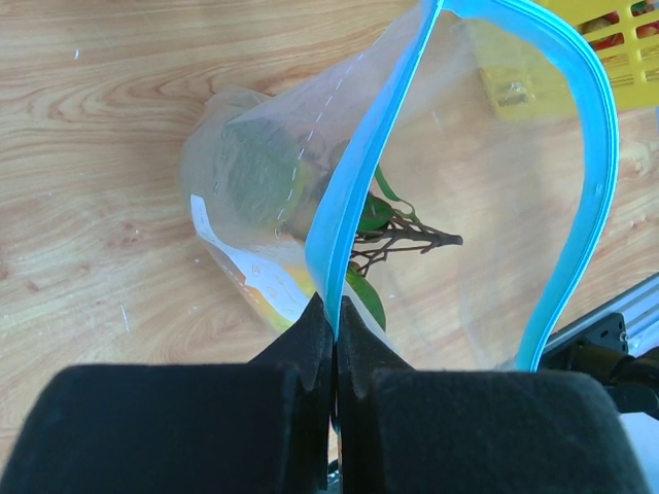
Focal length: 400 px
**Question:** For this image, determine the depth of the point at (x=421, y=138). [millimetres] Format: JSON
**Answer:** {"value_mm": 412}

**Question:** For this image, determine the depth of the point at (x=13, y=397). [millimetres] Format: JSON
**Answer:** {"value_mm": 292}

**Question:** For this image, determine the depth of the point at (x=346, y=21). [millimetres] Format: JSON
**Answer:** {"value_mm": 369}

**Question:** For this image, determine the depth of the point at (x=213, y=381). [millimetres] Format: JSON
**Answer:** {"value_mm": 34}

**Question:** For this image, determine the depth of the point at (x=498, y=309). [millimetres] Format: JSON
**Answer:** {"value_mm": 474}

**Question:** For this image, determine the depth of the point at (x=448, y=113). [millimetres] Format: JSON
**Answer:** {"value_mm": 423}

